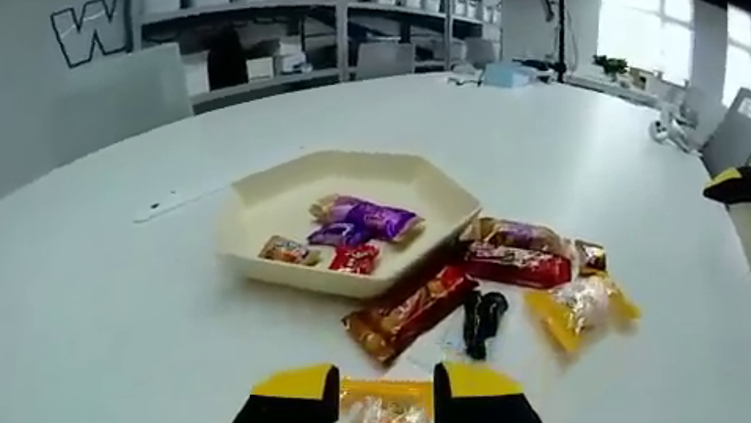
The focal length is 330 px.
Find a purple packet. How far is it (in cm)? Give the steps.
Location: (341, 235)
Edge pixels: (310, 234), (371, 234)
Size in the image = 371 - 310 = 61 px
Actual size ≈ 4.7 cm
Distance = focal length × actual size / size in the image = 330 × 4.7 / 61 = 25.4 cm
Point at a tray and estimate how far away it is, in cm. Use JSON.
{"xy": [272, 198], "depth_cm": 30.4}
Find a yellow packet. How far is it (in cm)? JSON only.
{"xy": [586, 304], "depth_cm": 17.3}
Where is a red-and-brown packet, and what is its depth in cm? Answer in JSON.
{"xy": [384, 327], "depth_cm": 16.8}
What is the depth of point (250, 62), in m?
2.027
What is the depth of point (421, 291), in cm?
19.1
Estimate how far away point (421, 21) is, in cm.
320.4
